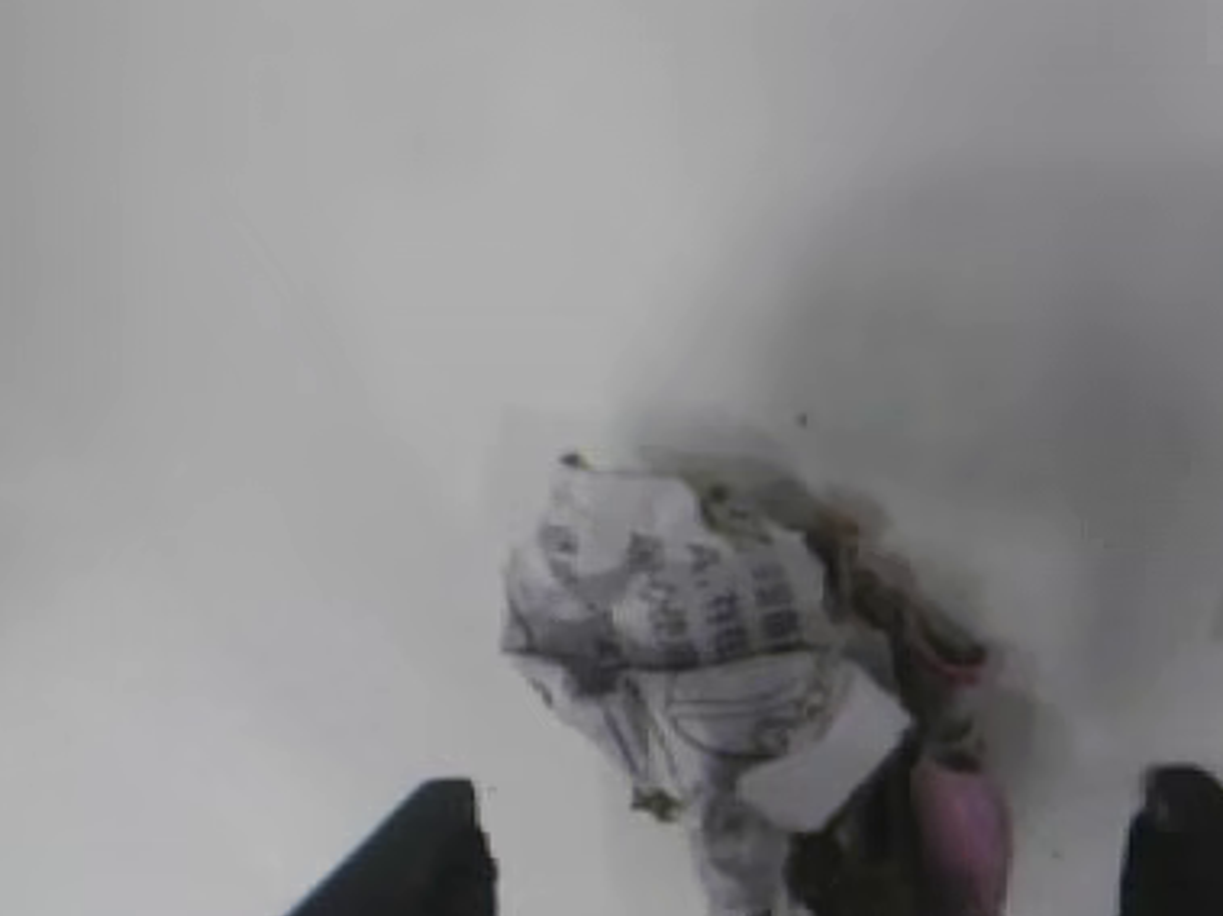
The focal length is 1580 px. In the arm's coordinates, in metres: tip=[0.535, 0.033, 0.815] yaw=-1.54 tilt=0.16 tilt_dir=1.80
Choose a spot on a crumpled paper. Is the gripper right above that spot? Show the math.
Crumpled paper: at (759, 791)
Spot straight below the gripper: (797, 820)
Gap right in the image ≈ -0.003 m
Gap up in the image ≈ 0.003 m
Image right, in the arm's axes = (cos(yaw), sin(yaw)) = (cos(-1.54), sin(-1.54)) = (0.031, -1.000)
Image up, in the arm's axes = (-sin(yaw), cos(yaw)) = (1.000, 0.031)
Move = gap right × image right + gap up × image up = -0.003 × (0.031, -1.000) + 0.003 × (1.000, 0.031) = (0.003, 0.003) m
New position = tip + move = (0.535, 0.033) + (0.003, 0.003) = (0.538, 0.036) m
Length of the move = √(0.003² + 0.003²) = 0.004 m
Lined up (within 0.02 m)? 0.004 < 0.02, so yes
